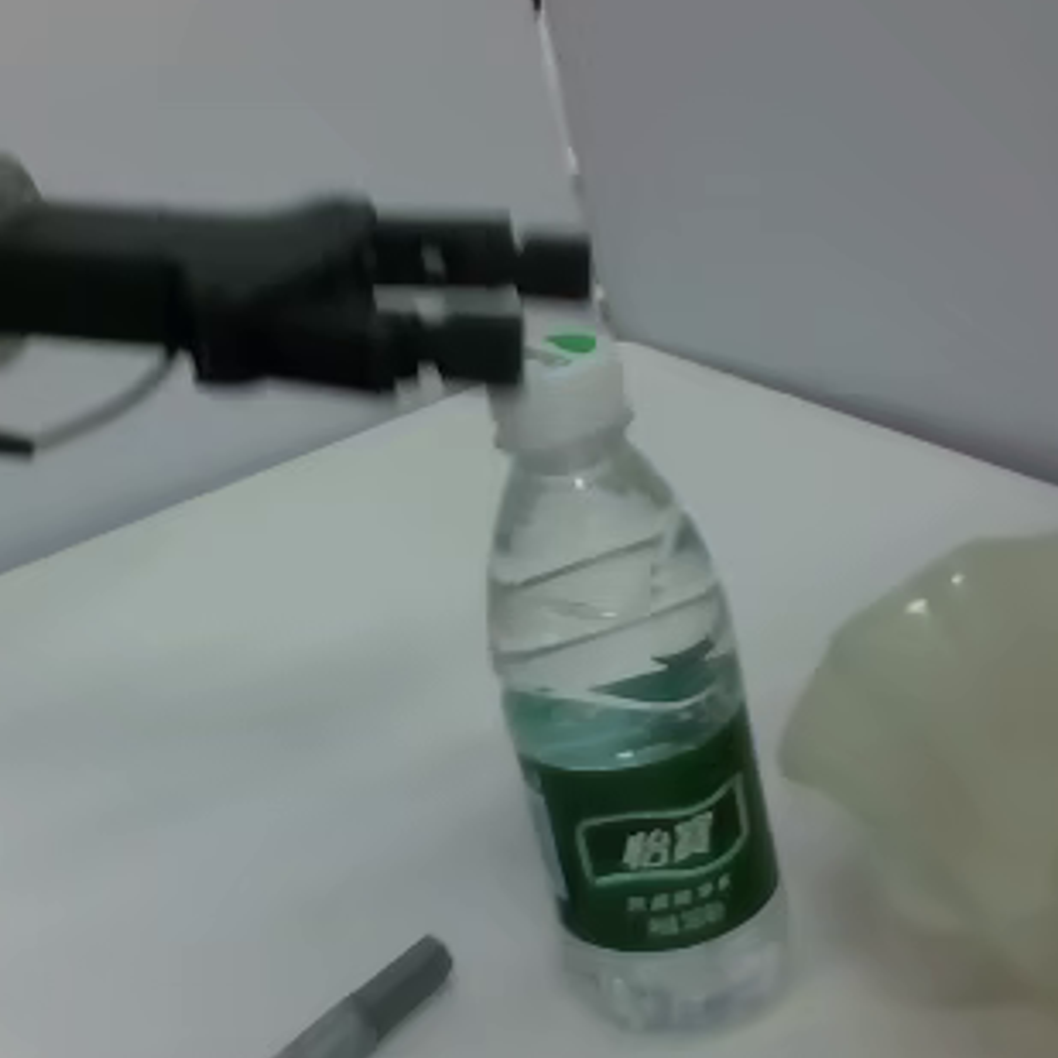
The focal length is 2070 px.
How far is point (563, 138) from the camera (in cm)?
100.8
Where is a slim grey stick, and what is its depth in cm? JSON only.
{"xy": [344, 1039], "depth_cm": 54.1}
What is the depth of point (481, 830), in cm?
64.0
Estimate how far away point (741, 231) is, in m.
0.903
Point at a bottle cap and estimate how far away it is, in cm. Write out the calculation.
Location: (570, 395)
Endpoints: (493, 401), (621, 375)
Span in the image = √((621 − 493)² + (401 − 375)²) = 131 px
Actual span ≈ 3.0 cm
Depth = focal length × actual span ÷ span in the image = 2070 × 3.0 ÷ 131 = 47.4 cm
